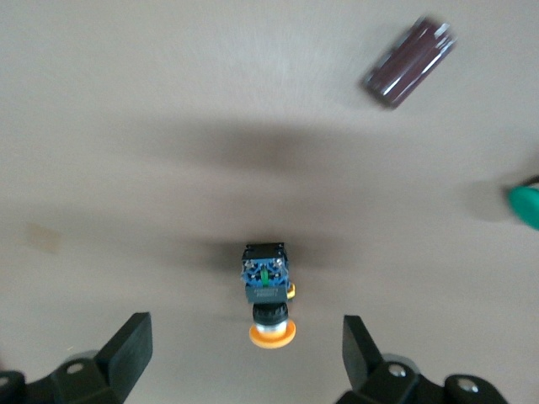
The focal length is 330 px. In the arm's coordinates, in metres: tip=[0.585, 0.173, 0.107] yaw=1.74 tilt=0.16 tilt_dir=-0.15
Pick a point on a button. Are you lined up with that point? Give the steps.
Button: pixel (269, 303)
Where the gripper would land: (262, 248)
Gap right in the picture ≈ 0.005 m
Gap up in the picture ≈ -0.047 m
Picture right, in the arm's axes = (cos(yaw), sin(yaw)) = (cos(1.74), sin(1.74)) = (-0.168, 0.986)
Picture up, in the arm's axes = (-sin(yaw), cos(yaw)) = (-0.986, -0.168)
Move = gap right · picture right + gap up · picture up = 0.005 · (-0.168, 0.986) + (-0.047) · (-0.986, -0.168) = (0.046, 0.013) m
New position = tip + move = (0.585, 0.173) + (0.046, 0.013) = (0.631, 0.186) m
Distance to move = √(0.046² + 0.013²) = 0.048 m
Lined up (within 0.02 m)? 0.048 ≥ 0.02, so no
